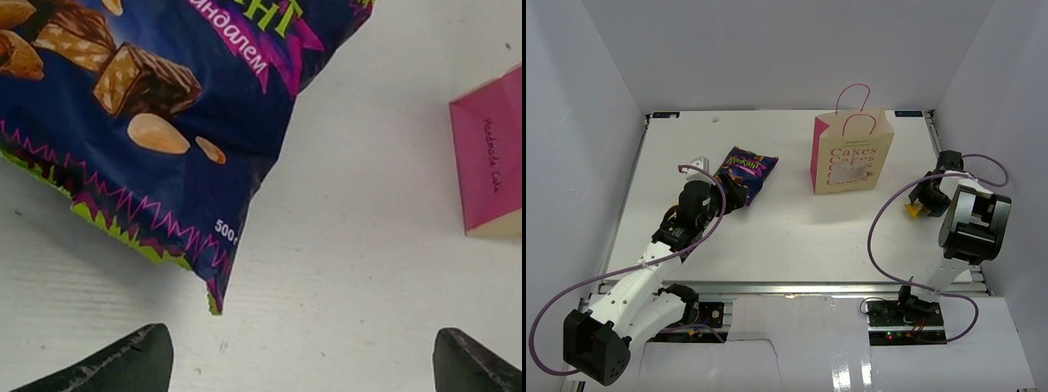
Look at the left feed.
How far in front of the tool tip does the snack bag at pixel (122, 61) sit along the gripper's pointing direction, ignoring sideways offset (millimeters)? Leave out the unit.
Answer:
141
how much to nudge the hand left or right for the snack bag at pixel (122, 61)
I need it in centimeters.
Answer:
left: 8.2
